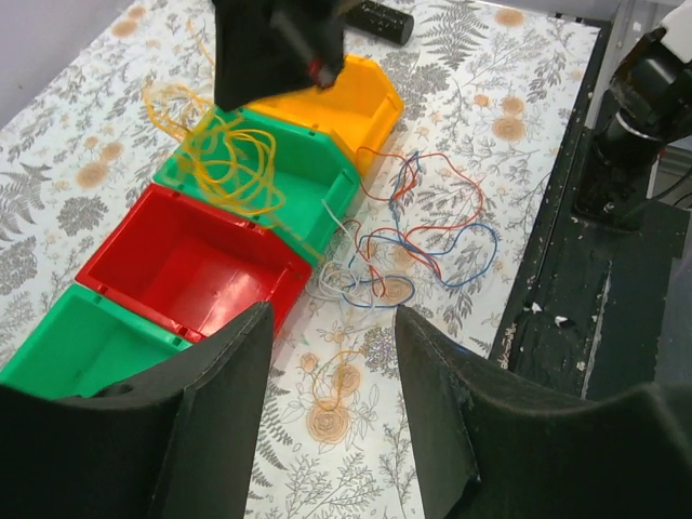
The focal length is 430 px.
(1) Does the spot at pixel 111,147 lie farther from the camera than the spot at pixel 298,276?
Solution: yes
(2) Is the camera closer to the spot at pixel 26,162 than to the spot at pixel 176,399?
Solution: no
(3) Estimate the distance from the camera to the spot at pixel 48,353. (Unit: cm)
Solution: 37
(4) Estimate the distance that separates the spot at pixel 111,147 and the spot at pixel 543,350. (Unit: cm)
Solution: 57
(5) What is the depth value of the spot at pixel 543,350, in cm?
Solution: 41
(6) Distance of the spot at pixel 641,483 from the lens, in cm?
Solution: 4
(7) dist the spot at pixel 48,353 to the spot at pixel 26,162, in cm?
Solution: 32
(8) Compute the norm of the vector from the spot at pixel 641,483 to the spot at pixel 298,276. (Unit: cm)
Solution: 39
